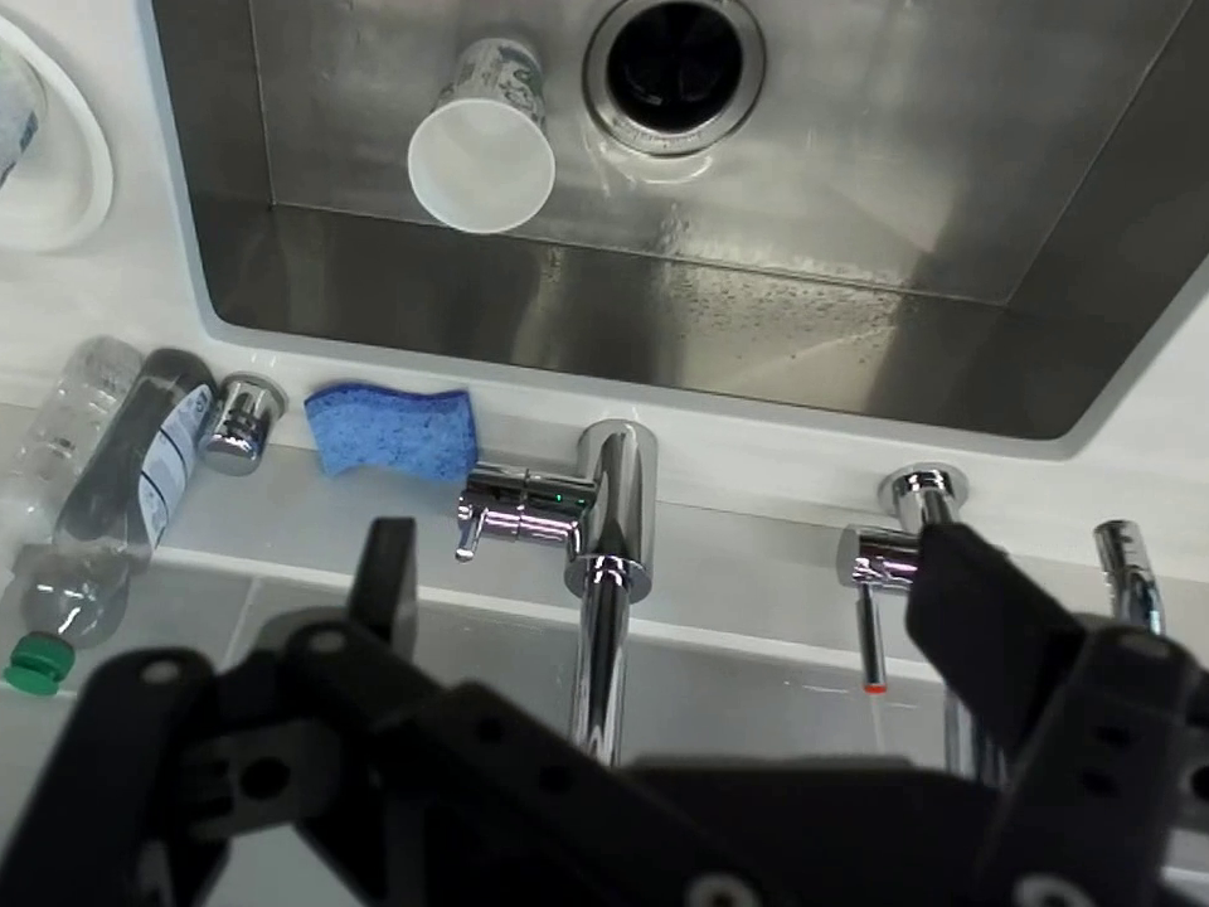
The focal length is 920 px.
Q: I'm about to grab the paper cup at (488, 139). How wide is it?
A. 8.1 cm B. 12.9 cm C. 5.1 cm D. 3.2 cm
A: A
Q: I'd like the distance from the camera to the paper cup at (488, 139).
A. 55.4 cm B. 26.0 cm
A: A
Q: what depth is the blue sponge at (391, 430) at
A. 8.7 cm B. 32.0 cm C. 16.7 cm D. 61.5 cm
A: D
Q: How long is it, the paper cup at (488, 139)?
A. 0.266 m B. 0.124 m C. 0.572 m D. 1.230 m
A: B
